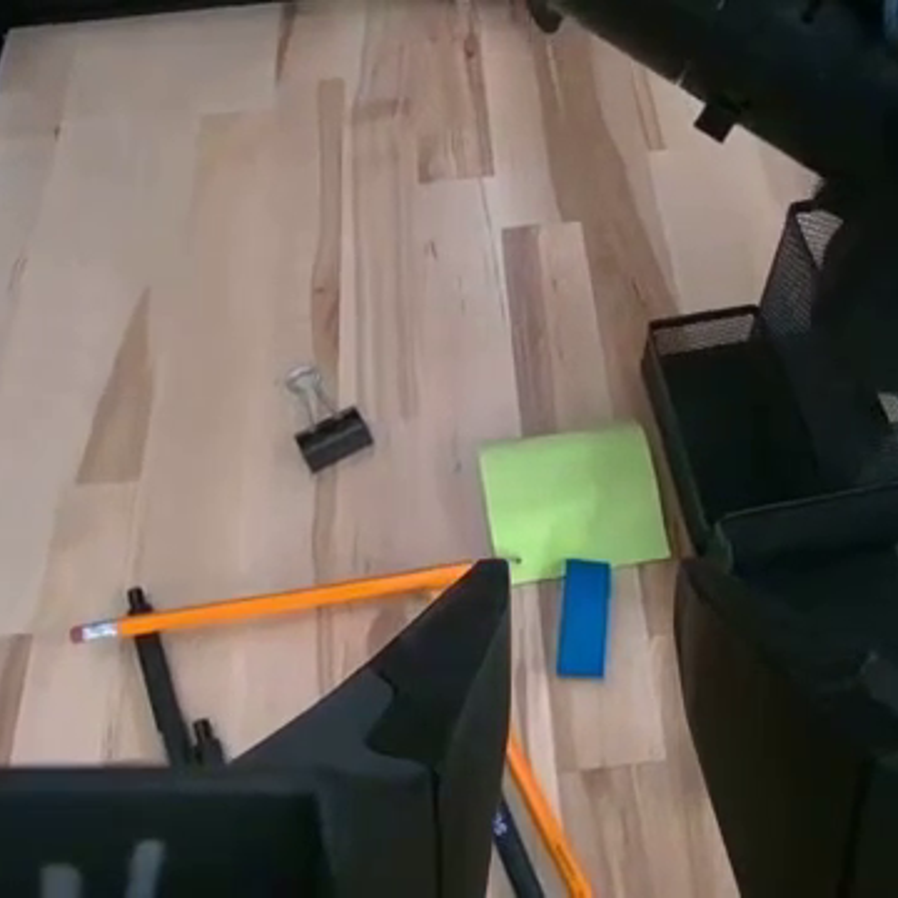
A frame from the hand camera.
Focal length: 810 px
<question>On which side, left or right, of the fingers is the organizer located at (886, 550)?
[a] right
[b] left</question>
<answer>[a]</answer>
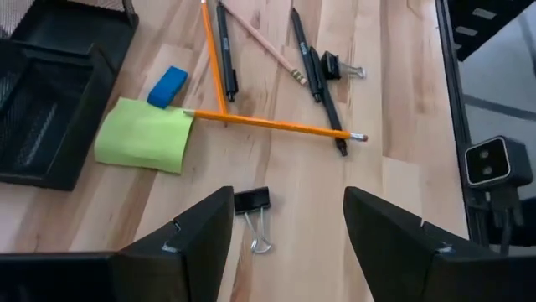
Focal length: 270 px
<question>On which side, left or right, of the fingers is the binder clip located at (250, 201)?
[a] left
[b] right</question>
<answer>[a]</answer>
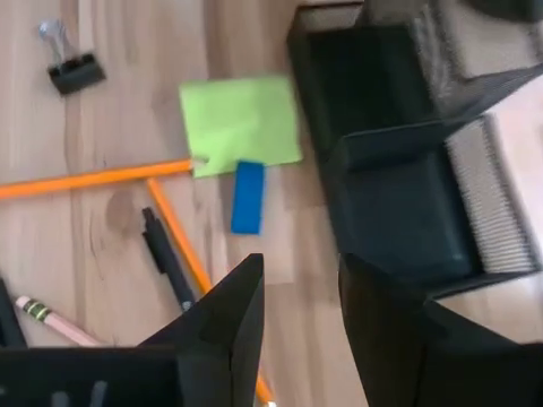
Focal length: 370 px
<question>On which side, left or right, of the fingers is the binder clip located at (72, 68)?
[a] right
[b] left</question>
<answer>[b]</answer>
